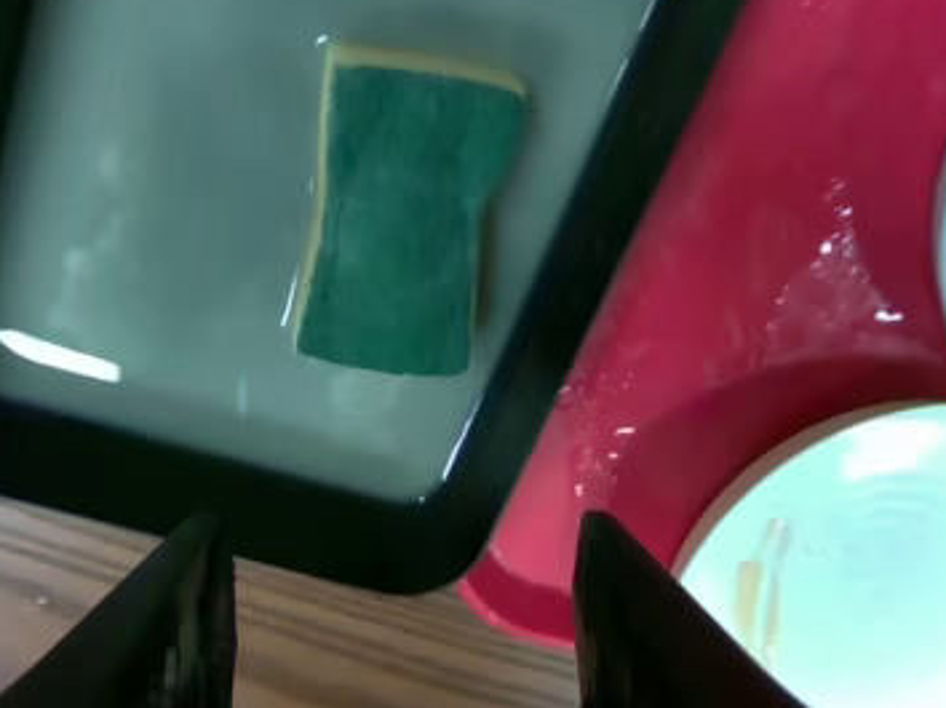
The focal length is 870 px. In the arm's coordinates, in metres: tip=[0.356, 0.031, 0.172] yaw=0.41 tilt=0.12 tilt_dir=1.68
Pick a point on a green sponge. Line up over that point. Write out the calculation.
Green sponge: at (418, 113)
Where the gripper would land: (382, 189)
Error right in the picture ~ 0.009 m
Error up in the picture ~ 0.021 m
Picture right, in the arm's axes = (cos(yaw), sin(yaw)) = (cos(0.41), sin(0.41)) = (0.917, 0.399)
Picture up, in the arm's axes = (-sin(yaw), cos(yaw)) = (-0.399, 0.917)
Move = error right * picture right + error up * picture up = 0.009 * (0.917, 0.399) + 0.021 * (-0.399, 0.917) = (0.000, 0.023) m
Target = tip + move = (0.356, 0.031) + (0.000, 0.023) = (0.356, 0.054) m
Length of the move = sqrt(0.000**2 + 0.023**2) = 0.023 m
Lined up to begin with (within 0.02 m)? 0.023 >= 0.02, so no
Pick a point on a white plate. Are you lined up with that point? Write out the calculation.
White plate: at (923, 557)
Where the gripper would land: (382, 189)
Error right in the picture ~ 0.201 m
Error up in the picture ~ -0.149 m
Picture right, in the arm's axes = (cos(yaw), sin(yaw)) = (cos(0.41), sin(0.41)) = (0.917, 0.399)
Picture up, in the arm's axes = (-sin(yaw), cos(yaw)) = (-0.399, 0.917)
Move = error right * picture right + error up * picture up = 0.201 * (0.917, 0.399) + (-0.149) * (-0.399, 0.917) = (0.244, -0.056) m
Target = tip + move = (0.356, 0.031) + (0.244, -0.056) = (0.600, -0.025) m
Length of the move = sqrt(0.244**2 + (-0.056)**2) = 0.250 m
Lined up (within 0.02 m)? 0.250 >= 0.02, so no
